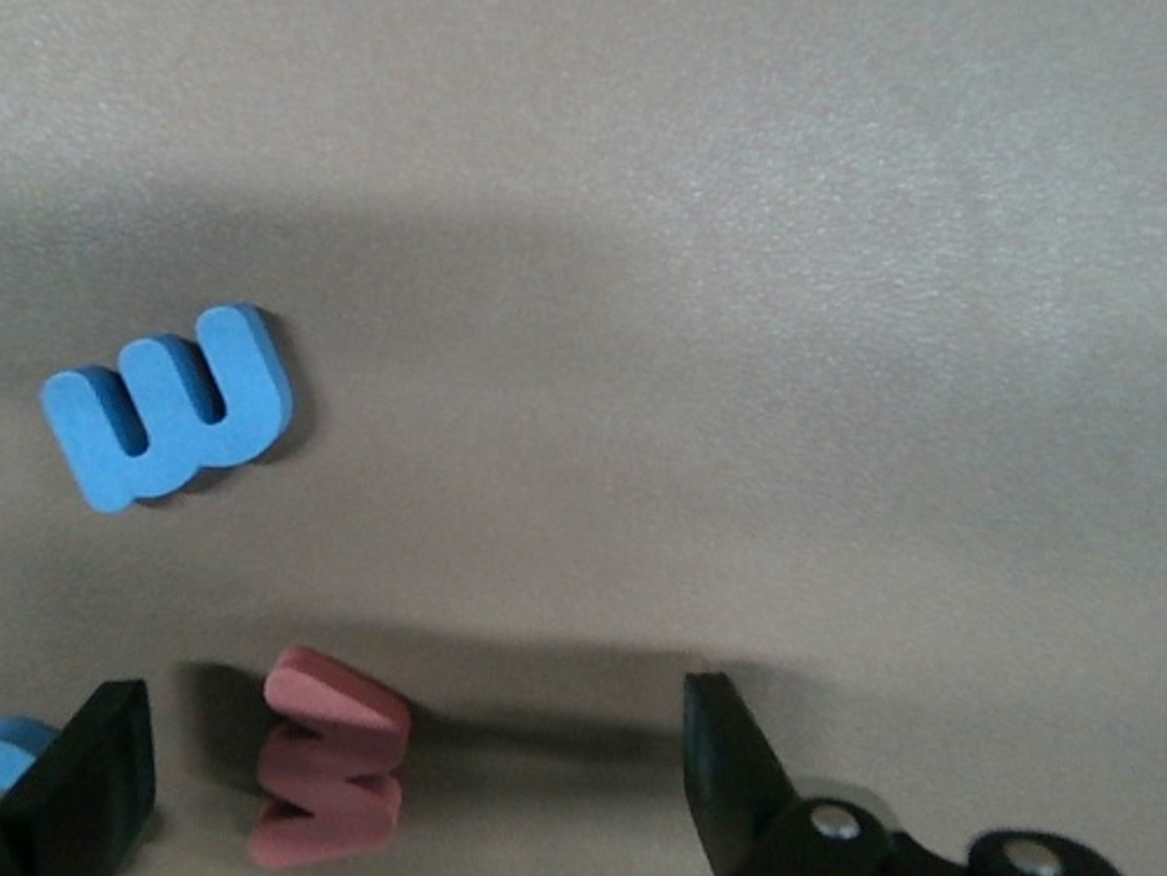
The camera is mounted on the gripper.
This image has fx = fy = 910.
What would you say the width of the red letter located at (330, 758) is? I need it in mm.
I'd say 23 mm.
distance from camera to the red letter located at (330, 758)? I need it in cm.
It's about 14.8 cm away.
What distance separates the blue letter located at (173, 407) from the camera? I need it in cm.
14.1 cm or so.
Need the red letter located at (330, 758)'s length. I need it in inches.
It measures roughly 1.3 in.
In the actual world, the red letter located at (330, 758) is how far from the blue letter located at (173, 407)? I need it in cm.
Approximately 6.3 cm.
